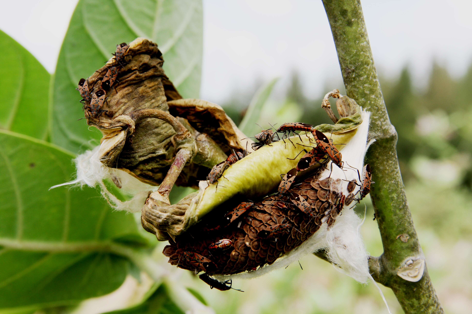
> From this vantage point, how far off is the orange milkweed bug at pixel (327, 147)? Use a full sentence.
The camera is separated from the orange milkweed bug at pixel (327, 147) by 11.4 centimetres.
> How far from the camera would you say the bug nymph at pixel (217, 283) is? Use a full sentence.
The range from the camera to the bug nymph at pixel (217, 283) is 12.0 centimetres.
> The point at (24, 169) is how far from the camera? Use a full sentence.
From the viewpoint of this photo, the point at (24, 169) is 15.3 centimetres away.
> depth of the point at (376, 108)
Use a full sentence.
From where the picture was taken, the point at (376, 108) is about 12.5 centimetres away.
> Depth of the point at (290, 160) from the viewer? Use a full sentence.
The point at (290, 160) has a depth from the camera of 11.6 centimetres.
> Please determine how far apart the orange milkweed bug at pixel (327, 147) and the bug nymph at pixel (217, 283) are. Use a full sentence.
The distance of the orange milkweed bug at pixel (327, 147) from the bug nymph at pixel (217, 283) is about 4.7 centimetres.
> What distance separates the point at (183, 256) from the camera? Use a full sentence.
Along the camera's viewing axis, the point at (183, 256) is 10.9 centimetres out.
